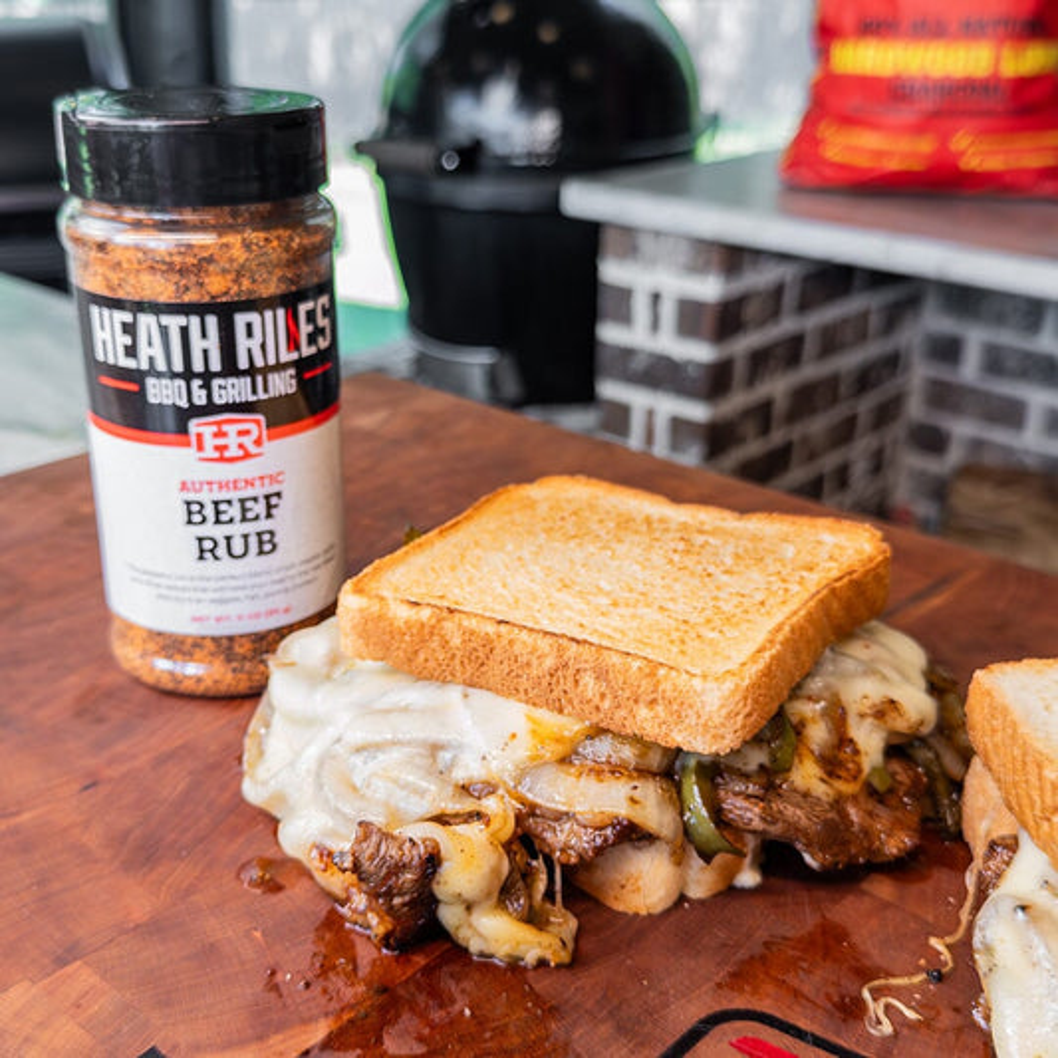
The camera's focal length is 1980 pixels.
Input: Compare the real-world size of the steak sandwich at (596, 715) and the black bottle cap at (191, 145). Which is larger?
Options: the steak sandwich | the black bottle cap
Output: the steak sandwich
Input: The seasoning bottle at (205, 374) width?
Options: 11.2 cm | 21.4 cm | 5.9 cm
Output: 5.9 cm
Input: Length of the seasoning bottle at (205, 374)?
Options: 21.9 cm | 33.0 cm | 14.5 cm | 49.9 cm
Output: 14.5 cm
